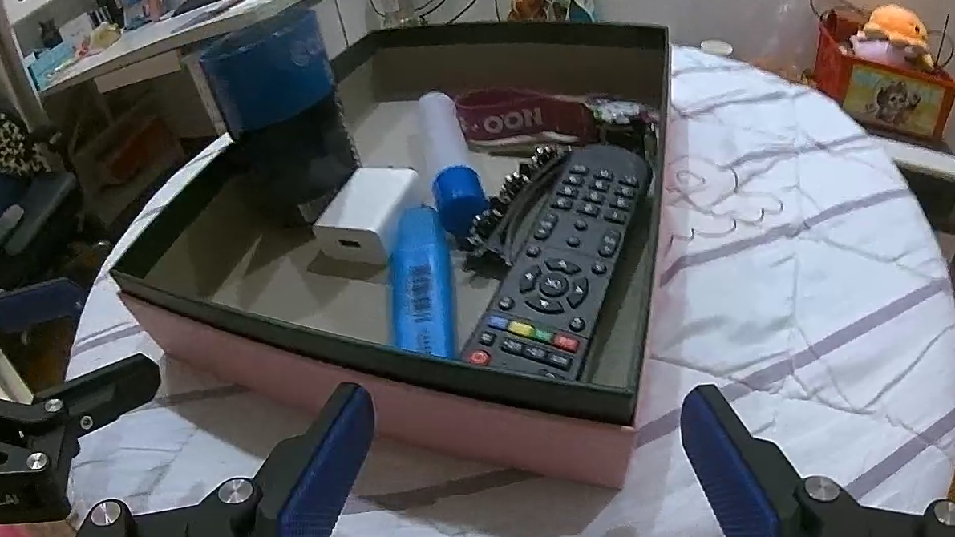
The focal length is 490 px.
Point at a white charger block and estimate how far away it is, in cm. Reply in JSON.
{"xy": [358, 226], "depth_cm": 22.0}
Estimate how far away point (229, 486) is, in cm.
6.9
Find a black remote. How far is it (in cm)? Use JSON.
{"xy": [536, 328], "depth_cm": 18.1}
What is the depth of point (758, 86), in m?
0.339
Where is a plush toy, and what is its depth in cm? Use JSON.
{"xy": [892, 34], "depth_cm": 74.4}
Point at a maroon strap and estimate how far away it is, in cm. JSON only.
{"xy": [495, 114], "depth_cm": 28.4}
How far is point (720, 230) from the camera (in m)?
0.231
